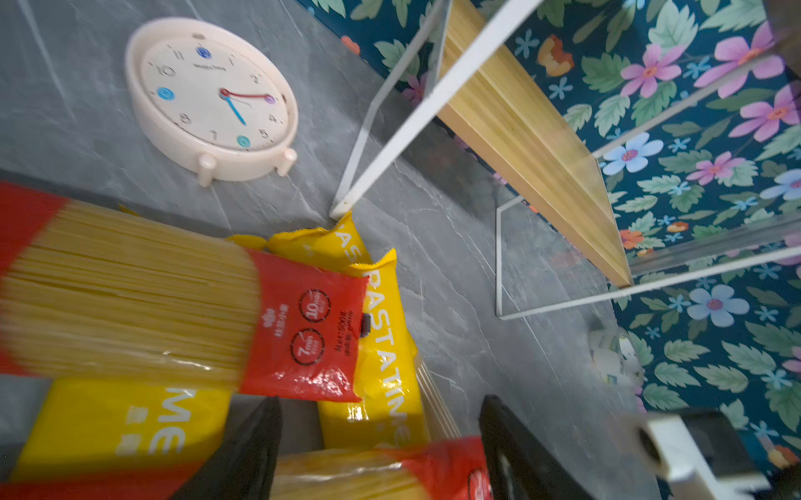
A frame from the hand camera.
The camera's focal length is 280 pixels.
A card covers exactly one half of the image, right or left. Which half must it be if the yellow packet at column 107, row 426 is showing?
Right.
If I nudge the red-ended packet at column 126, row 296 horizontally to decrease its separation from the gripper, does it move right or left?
Right.
